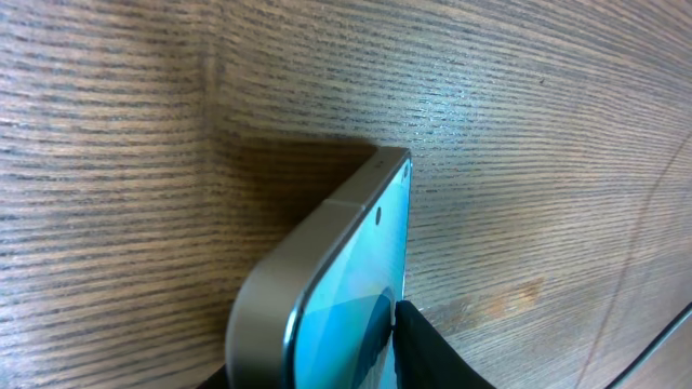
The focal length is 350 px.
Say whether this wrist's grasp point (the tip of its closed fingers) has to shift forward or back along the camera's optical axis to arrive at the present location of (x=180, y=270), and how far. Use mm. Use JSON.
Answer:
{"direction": "back", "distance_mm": 18}

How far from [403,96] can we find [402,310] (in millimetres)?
54

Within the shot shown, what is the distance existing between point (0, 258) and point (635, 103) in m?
0.22

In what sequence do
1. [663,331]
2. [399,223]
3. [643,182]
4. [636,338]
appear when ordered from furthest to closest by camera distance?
[663,331], [636,338], [643,182], [399,223]

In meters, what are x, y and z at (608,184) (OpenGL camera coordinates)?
(0.128, 0.006, -0.170)

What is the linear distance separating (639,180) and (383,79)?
0.18 metres

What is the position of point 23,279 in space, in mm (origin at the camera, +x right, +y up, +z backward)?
(-59, -15, -63)

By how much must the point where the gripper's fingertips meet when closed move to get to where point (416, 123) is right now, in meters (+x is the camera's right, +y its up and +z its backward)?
(0.020, 0.054, -0.002)

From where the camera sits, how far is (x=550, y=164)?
0.455ft

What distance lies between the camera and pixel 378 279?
8.1cm

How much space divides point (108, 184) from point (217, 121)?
23 mm

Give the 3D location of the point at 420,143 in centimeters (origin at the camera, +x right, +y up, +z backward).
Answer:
(2.1, 1.5, -10.1)

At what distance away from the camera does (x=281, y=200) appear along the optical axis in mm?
84

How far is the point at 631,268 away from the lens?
9.00 inches

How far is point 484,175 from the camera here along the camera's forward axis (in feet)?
0.39

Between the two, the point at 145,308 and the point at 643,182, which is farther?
the point at 643,182

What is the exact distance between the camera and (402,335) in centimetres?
7.9

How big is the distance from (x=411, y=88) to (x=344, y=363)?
68 mm

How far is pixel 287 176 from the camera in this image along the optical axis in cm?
8.3

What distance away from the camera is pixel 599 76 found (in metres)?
0.14

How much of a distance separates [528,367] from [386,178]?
0.585 ft

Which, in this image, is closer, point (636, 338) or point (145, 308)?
point (145, 308)

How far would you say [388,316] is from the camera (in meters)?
0.09

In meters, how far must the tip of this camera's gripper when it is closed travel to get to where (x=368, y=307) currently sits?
0.02

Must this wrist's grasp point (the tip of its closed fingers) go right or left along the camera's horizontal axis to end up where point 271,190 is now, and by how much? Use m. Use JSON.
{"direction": "left", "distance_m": 0.017}

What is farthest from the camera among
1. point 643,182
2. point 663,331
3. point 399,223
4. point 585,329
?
point 663,331
